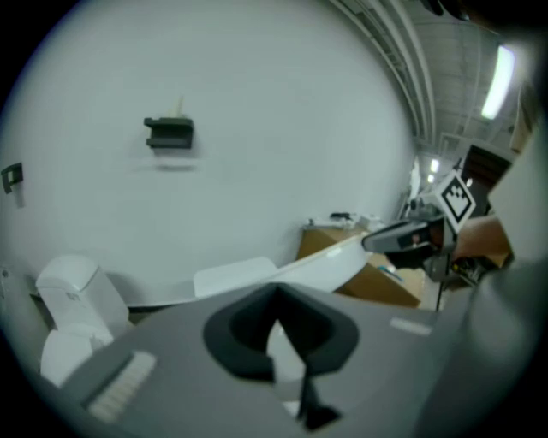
**Question:** What is the distance between the camera and the black fitting at (170, 132)?
**Answer:** around 35.4 cm

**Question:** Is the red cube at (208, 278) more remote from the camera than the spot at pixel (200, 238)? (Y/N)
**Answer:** no red cube in this image

